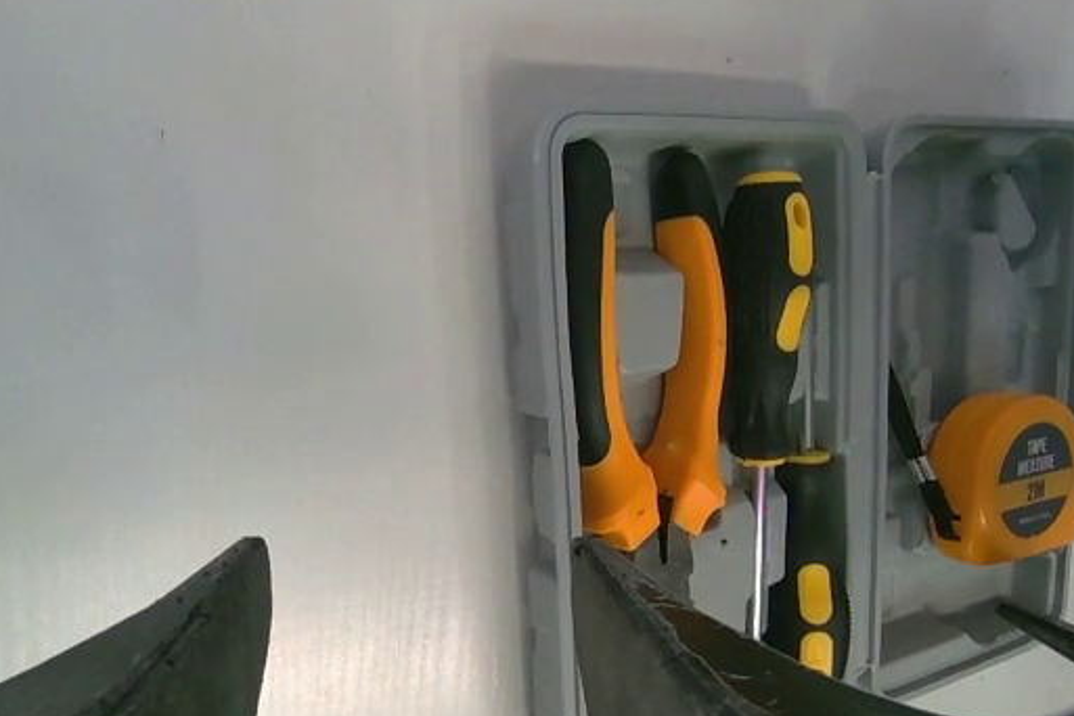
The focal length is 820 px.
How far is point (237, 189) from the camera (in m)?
0.193
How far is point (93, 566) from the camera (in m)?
0.189
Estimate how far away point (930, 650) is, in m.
0.301
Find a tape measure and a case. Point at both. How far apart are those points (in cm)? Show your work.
Tape measure: at (1003, 457), depth ≈ 27.2 cm
Case: at (953, 220), depth ≈ 29.5 cm
Gap across the image ≈ 8.7 cm
Depth gap = 29.5 - 27.2 = 2.3 cm
Straight-line distance = √(gap across the image² + depth gap²) = √(8.7² + 2.3²) = 9.0 cm
